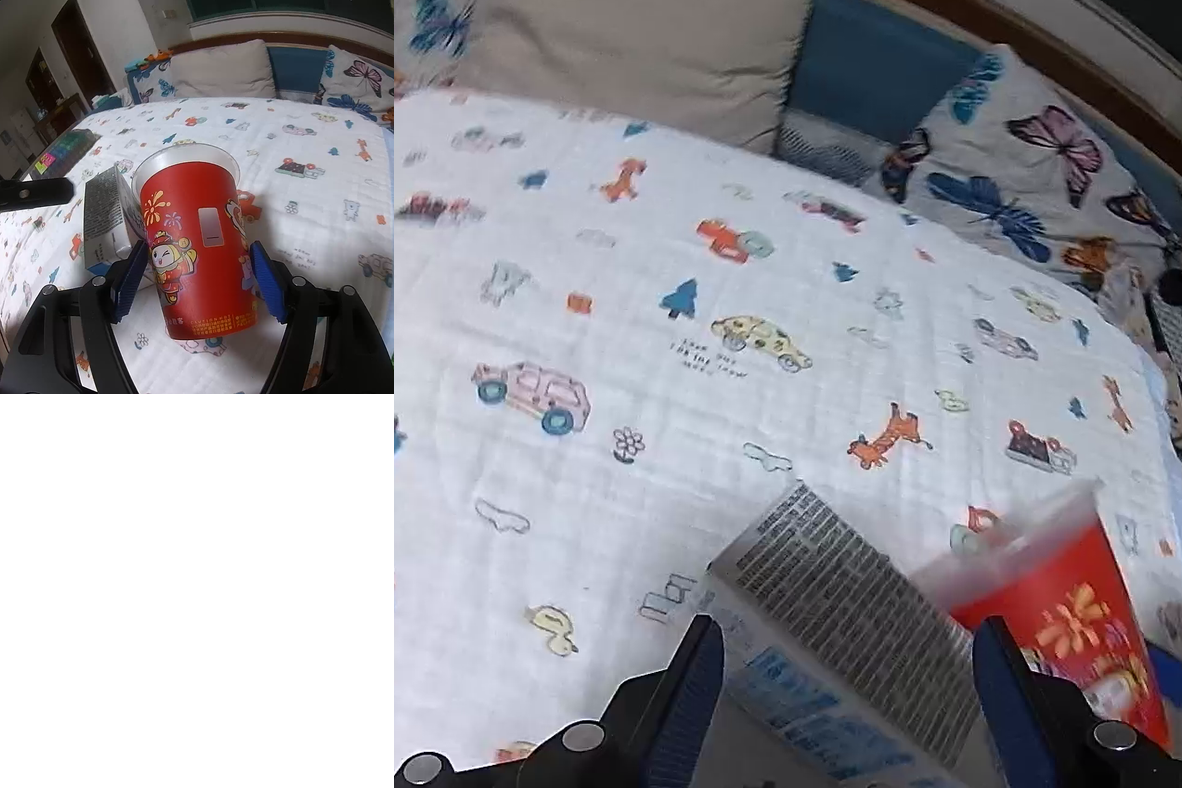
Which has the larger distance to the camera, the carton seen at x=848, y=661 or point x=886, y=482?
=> Point x=886, y=482
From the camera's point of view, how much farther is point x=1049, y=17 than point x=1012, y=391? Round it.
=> 40 inches
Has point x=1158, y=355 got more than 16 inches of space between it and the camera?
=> Yes
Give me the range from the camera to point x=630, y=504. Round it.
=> 8 inches
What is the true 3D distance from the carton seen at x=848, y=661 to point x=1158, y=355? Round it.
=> 43 inches
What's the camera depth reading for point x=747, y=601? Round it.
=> 5 inches
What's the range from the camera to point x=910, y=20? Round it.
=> 36 inches
